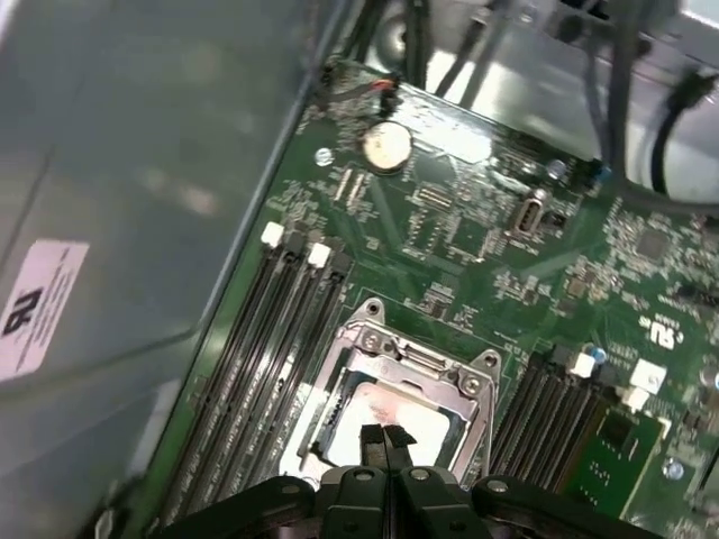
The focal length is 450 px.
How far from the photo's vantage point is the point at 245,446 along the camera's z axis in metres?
0.197

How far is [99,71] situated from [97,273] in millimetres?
47

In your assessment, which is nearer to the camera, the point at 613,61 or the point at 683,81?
the point at 613,61

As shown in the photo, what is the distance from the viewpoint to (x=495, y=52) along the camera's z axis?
0.677 ft

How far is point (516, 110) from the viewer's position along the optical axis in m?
0.206

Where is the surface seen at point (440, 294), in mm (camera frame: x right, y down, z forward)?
(37, 9, 195)

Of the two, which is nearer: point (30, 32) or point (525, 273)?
point (30, 32)

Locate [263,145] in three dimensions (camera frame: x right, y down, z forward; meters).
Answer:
(-0.037, -0.051, 0.174)

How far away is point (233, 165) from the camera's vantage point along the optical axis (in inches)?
6.06

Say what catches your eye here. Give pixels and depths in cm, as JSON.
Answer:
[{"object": "lowered cpu cover", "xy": [410, 359], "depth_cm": 18.9}]

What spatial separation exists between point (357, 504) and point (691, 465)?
0.179 meters

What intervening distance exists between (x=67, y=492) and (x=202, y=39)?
5.60 inches

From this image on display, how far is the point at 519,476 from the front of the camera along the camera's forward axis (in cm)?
19.2

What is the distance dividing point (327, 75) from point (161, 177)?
0.103 m

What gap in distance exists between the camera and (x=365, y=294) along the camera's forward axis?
19.6 centimetres

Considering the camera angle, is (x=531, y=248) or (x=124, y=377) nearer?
(x=124, y=377)

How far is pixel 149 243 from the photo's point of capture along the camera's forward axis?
121mm

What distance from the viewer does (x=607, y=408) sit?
18.4cm
